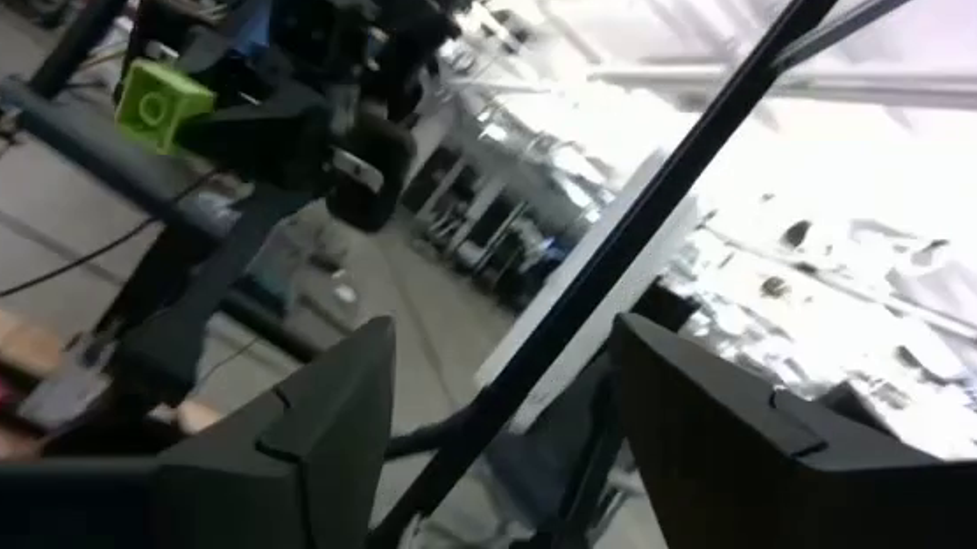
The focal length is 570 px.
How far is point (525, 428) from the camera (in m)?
2.833
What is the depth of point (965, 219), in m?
3.247
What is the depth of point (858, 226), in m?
4.085
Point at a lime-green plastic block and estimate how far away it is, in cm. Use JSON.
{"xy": [164, 99], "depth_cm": 24.4}
